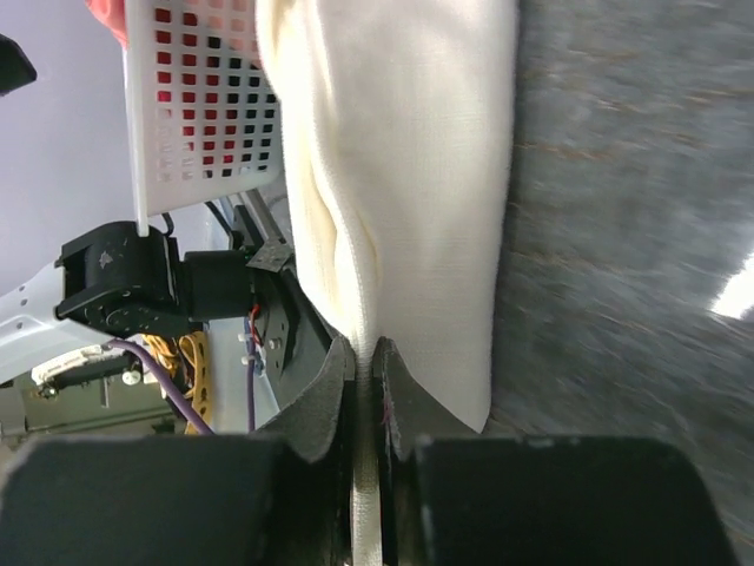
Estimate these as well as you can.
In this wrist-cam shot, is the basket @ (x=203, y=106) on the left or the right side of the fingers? left
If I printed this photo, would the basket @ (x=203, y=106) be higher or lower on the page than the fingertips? higher
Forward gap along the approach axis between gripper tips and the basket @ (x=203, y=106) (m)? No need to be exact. about 0.18 m
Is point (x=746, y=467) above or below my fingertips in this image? below
